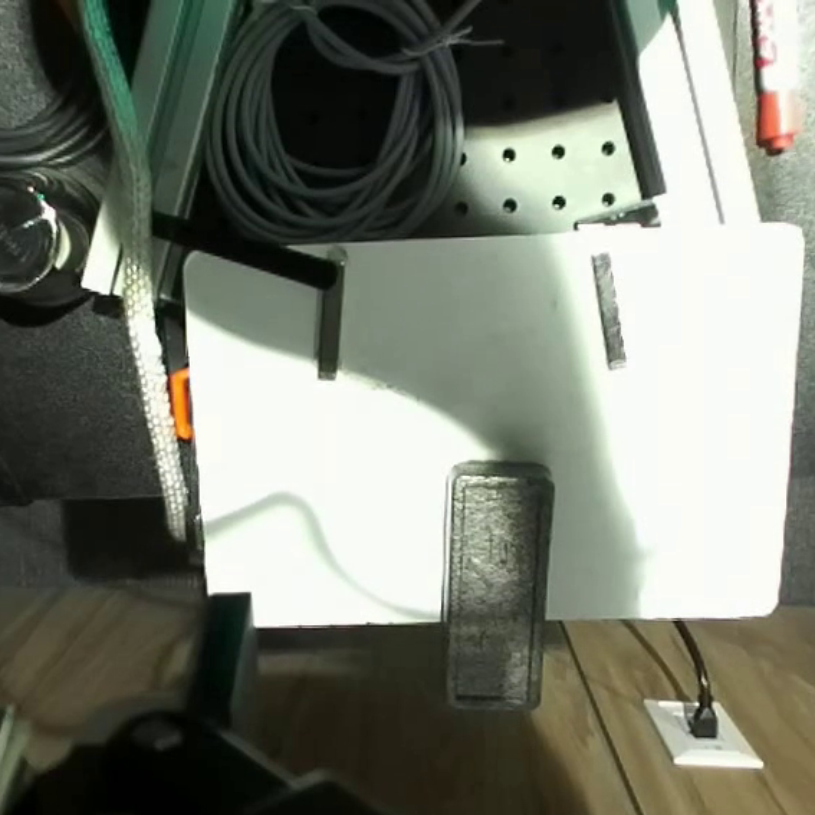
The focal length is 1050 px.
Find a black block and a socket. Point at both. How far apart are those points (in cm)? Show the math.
Black block: at (499, 584), depth ≈ 55.9 cm
Socket: at (729, 749), depth ≈ 108.2 cm
Difference across the image ≈ 36.7 cm
Depth difference = 108.2 - 55.9 = 52.3 cm
Distance = √(difference across the image² + depth difference²) = √(36.7² + 52.3²) = 63.9 cm
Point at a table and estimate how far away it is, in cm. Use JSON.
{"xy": [302, 446], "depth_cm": 55.0}
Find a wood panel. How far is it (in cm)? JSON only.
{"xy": [360, 705], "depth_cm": 118.0}
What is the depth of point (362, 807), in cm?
9.4
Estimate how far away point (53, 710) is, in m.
1.17
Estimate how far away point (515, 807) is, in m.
0.96
